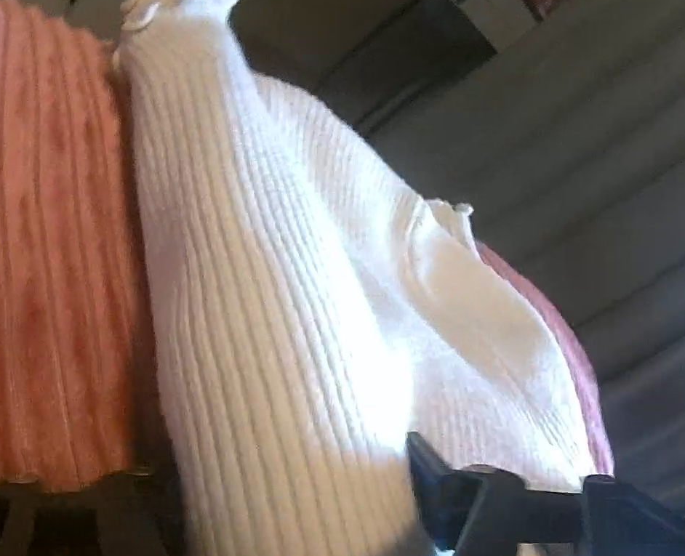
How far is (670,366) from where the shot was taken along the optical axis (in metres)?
0.891

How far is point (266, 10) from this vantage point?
145.9cm

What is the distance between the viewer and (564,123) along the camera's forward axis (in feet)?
3.780

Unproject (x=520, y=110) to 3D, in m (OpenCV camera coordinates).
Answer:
(0.433, -0.409, 1.235)

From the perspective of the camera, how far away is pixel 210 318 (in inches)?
4.84

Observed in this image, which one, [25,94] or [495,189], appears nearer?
[25,94]

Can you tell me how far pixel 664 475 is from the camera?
84.9 centimetres

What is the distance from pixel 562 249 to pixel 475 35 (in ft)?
2.201

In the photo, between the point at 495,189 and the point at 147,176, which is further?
the point at 495,189

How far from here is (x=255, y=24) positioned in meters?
1.493

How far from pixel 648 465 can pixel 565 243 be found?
48.9cm

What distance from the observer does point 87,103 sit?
6.40 inches

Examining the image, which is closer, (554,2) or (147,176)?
(147,176)

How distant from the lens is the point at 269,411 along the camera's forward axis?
4.19 inches

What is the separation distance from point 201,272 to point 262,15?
1564 millimetres

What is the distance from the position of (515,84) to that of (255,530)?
1354 mm

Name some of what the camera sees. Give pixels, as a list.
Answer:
- white ribbed garment (275, 285)

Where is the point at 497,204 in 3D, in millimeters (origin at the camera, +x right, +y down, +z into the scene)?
(360, -172, 1224)
